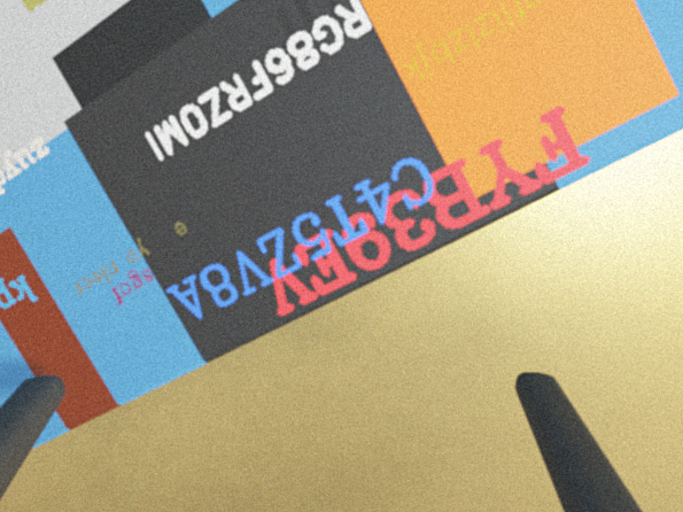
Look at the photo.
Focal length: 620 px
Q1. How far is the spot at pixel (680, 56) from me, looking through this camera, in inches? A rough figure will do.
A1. ~3 in

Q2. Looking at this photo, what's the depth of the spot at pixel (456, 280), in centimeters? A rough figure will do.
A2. ~15 cm

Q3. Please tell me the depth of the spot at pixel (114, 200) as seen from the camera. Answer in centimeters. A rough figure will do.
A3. ~11 cm

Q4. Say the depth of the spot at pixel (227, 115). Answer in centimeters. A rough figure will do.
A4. ~10 cm

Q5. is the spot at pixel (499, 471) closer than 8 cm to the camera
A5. No

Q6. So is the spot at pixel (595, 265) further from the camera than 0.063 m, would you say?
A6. Yes

